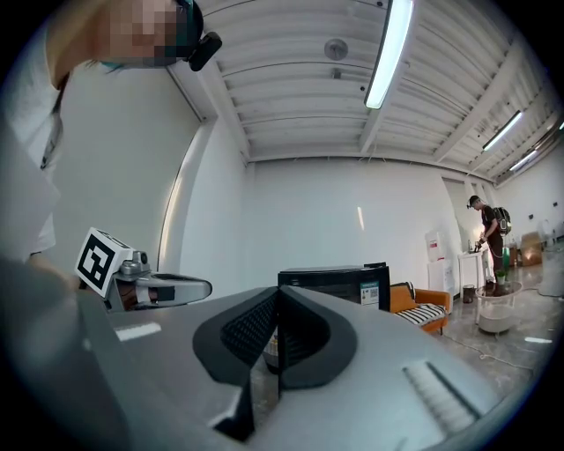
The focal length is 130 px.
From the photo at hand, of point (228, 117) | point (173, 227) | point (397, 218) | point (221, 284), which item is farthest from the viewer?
point (397, 218)

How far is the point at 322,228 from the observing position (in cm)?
183.5

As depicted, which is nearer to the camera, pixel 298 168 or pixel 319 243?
pixel 319 243

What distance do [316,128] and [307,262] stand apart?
202.5 cm

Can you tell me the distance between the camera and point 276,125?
173.6 cm

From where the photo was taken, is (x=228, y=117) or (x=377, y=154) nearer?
(x=228, y=117)

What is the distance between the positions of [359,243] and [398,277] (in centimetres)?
79.3

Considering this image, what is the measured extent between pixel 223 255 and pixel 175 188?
0.82 meters

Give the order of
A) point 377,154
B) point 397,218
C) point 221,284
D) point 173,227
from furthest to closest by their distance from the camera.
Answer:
point 377,154, point 397,218, point 221,284, point 173,227

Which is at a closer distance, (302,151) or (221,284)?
(221,284)

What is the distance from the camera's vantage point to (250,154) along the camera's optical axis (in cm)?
216.3

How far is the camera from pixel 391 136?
167.8cm

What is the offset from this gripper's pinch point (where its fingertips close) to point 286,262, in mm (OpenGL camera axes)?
(86, -474, -1664)

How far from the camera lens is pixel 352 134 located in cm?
180.1

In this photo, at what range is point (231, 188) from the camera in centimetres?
165.6

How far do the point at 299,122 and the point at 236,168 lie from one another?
1162 millimetres

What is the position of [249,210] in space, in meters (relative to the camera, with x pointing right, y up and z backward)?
(-0.484, 0.210, -2.017)

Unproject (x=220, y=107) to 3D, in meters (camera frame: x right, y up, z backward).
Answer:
(-0.742, 1.438, -1.237)

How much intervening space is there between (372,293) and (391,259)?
5.800ft

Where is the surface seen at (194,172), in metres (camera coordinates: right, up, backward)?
(-0.759, 0.451, -1.000)

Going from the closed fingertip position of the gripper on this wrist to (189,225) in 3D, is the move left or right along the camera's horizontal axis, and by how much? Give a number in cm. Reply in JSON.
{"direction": "left", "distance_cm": 69.7}

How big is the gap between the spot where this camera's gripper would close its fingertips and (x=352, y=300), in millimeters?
417

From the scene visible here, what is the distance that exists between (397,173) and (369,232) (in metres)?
1.40

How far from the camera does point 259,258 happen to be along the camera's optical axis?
1.82 m

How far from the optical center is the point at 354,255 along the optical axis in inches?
65.42

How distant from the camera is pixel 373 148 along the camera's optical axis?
1.91 metres

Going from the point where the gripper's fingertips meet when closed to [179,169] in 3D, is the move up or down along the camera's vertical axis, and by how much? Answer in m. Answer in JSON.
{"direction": "up", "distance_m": 0.569}
